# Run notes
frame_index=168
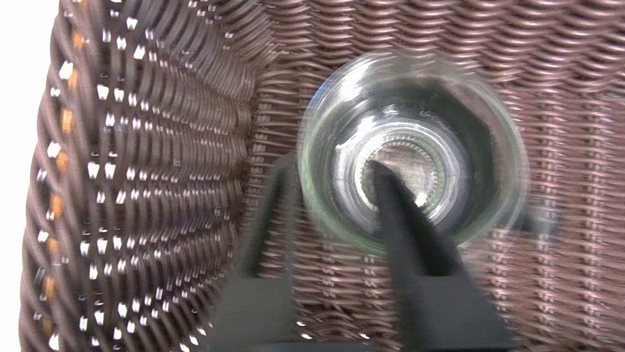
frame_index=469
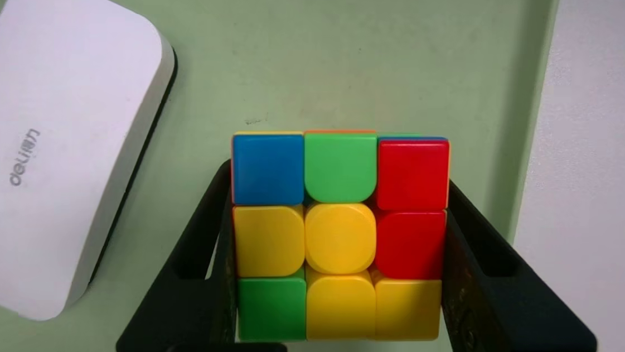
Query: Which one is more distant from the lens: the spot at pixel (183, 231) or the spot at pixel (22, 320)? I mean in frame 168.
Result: spot at pixel (183, 231)
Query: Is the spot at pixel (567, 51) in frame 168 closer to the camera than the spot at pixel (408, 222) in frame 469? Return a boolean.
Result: False
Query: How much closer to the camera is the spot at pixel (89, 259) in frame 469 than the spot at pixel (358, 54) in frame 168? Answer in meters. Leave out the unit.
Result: 0.039
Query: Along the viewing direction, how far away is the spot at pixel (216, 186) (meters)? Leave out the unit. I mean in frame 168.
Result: 0.172
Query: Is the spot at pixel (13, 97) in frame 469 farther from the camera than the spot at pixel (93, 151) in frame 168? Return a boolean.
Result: True
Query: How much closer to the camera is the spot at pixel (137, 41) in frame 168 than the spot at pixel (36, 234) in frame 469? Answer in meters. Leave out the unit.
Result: 0.020
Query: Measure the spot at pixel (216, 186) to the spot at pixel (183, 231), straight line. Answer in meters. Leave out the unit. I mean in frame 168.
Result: 0.029
